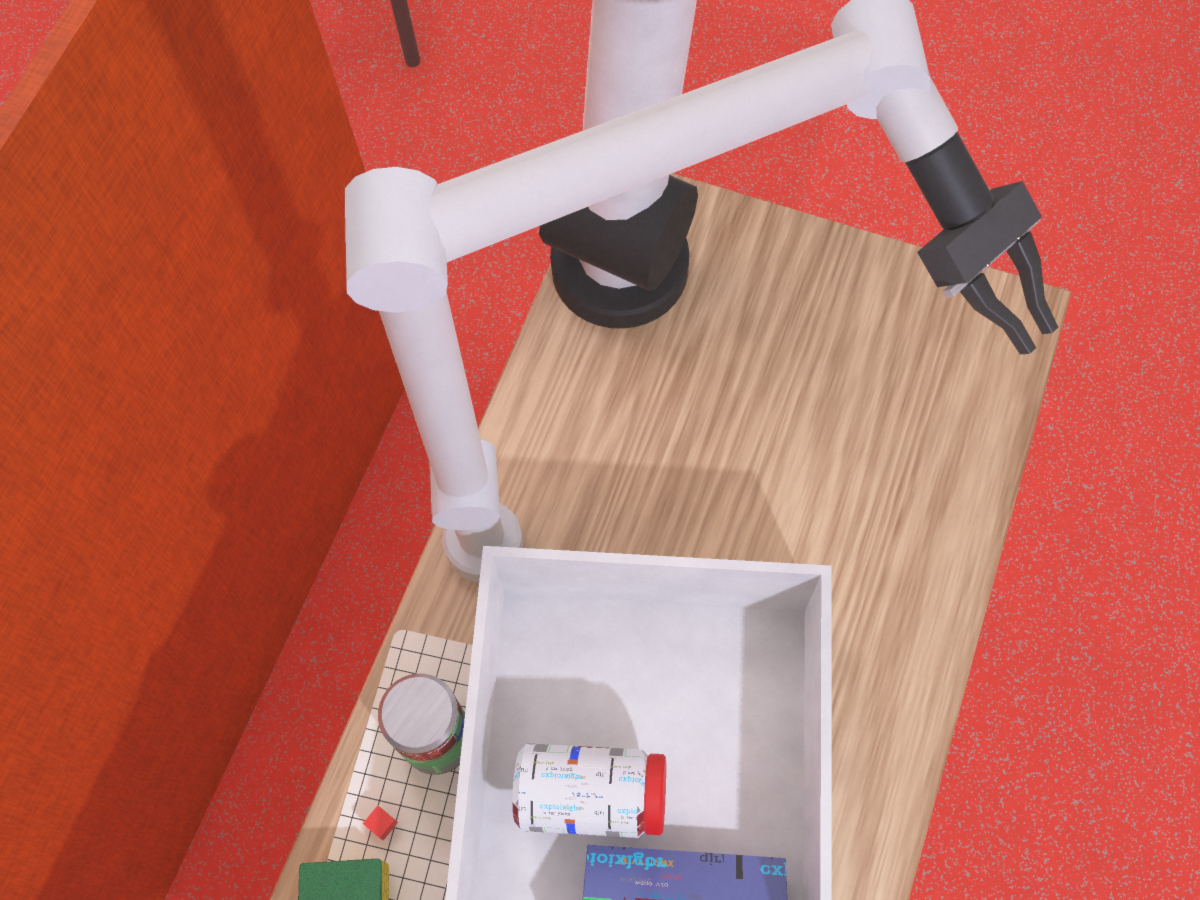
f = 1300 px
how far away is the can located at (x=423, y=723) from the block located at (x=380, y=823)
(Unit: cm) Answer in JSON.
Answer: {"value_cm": 13.2}
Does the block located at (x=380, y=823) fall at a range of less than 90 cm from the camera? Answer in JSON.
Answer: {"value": false}
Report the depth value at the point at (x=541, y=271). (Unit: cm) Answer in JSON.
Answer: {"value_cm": 219.5}
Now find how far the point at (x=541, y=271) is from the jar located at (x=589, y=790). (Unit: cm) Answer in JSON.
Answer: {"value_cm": 127.5}
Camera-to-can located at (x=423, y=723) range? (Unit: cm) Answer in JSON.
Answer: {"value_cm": 107.0}
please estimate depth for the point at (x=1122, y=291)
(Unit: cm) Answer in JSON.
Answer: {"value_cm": 215.4}
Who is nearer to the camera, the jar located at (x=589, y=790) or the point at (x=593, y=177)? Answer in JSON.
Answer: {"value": "point at (x=593, y=177)"}
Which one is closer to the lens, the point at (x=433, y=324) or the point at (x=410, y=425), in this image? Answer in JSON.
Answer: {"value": "point at (x=433, y=324)"}
